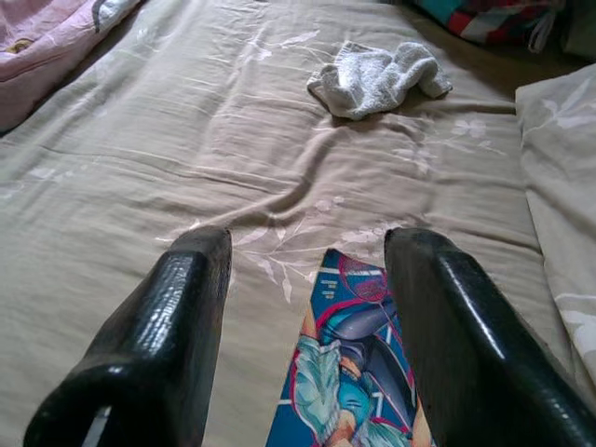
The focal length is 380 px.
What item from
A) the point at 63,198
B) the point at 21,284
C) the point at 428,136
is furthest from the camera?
the point at 428,136

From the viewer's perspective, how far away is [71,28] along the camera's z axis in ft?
1.803

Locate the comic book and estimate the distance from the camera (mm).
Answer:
(358, 392), 283 mm

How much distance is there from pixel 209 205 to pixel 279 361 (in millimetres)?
193

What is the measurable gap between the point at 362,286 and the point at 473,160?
0.795ft

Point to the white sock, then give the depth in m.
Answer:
(377,78), 0.523 m

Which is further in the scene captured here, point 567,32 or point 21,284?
point 567,32

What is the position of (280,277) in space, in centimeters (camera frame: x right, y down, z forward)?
(-1.3, 5.7, 36.8)

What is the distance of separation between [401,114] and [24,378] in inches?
20.09

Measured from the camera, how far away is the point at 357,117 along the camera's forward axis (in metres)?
0.503

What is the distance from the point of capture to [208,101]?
1.751ft

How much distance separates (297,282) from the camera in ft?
1.195

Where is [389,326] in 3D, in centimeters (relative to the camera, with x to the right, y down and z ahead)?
(8.2, 9.1, 31.4)

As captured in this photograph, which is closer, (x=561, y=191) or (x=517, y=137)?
(x=561, y=191)

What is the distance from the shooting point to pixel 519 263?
1.213 feet

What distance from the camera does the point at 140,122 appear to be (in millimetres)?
506

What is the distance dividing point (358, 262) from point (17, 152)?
1.458 feet

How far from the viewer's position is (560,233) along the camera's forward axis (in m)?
0.346

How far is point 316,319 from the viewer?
12.67 inches
